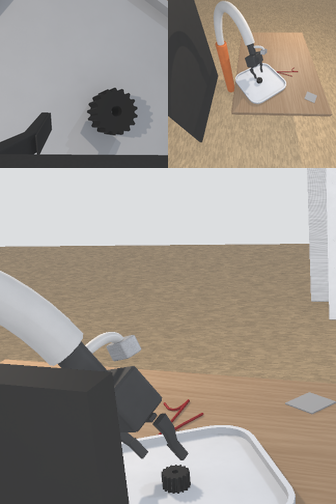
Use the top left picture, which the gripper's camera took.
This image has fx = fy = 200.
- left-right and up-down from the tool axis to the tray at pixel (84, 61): 26 millimeters to the left; 30 millimeters up
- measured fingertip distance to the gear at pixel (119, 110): 33 millimeters
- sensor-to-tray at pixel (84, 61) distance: 183 millimeters
